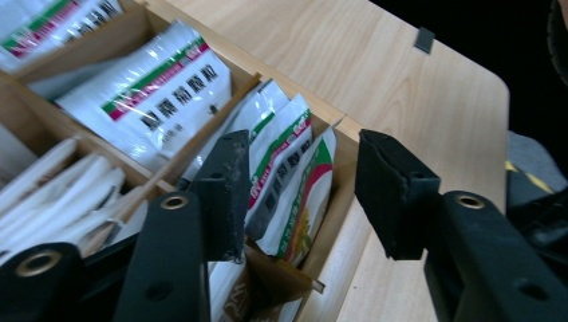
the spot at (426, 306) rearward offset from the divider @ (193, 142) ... 7 cm
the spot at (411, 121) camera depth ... 27 cm
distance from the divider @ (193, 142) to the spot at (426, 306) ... 18 cm
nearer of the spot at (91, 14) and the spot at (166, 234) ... the spot at (166, 234)
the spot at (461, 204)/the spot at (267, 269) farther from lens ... the spot at (267, 269)
